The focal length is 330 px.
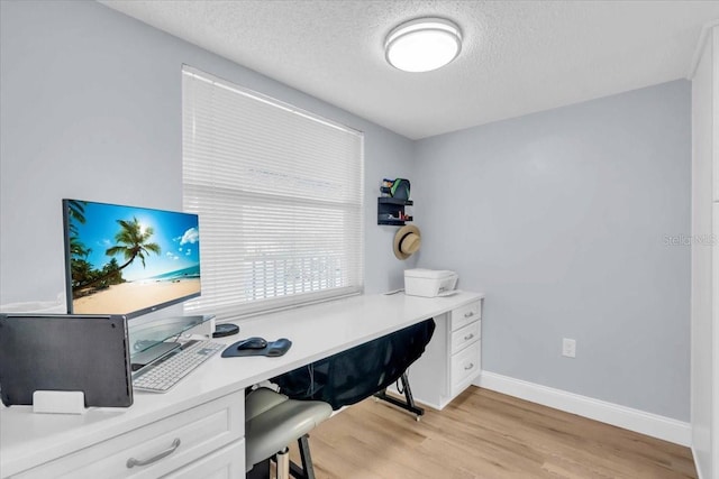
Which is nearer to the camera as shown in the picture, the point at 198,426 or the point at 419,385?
the point at 198,426

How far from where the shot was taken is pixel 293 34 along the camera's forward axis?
1.57 metres

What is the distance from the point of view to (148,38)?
1521mm

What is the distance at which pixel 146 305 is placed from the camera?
119 centimetres

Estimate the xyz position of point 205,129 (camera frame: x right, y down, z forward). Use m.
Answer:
(-0.81, -0.58, 1.75)

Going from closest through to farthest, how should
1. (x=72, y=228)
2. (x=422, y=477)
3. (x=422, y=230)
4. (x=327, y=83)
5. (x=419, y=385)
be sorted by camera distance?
(x=72, y=228), (x=422, y=477), (x=327, y=83), (x=419, y=385), (x=422, y=230)

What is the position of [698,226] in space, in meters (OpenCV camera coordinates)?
(1.82, -0.07, 1.78)

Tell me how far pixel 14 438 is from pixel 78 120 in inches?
44.6

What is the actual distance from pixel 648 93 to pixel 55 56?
10.2 ft

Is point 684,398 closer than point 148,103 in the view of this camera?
No

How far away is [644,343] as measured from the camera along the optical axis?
6.97 feet

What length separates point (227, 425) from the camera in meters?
1.05

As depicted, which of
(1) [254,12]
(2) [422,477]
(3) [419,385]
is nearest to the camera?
(1) [254,12]

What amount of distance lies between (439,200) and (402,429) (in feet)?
6.20

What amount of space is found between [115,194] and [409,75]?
64.5 inches

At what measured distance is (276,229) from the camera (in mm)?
2105

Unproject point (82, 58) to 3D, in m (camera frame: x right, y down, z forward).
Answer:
(-1.11, -0.72, 1.33)

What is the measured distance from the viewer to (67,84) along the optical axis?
129 cm

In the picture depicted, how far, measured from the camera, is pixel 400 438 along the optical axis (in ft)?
6.77

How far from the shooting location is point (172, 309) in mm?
1583

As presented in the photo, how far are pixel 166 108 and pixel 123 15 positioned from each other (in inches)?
15.5

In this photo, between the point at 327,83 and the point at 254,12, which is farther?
the point at 327,83

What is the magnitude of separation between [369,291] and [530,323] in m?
1.27
